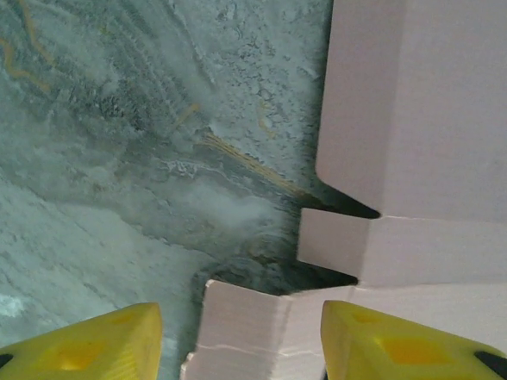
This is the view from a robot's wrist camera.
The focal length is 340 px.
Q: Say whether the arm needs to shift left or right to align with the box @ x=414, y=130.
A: right
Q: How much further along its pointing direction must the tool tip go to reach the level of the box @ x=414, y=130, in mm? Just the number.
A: 71
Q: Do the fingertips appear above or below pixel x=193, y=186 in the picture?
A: below
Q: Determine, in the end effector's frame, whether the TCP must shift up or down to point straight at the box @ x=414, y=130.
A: up
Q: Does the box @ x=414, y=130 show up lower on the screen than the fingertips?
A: no
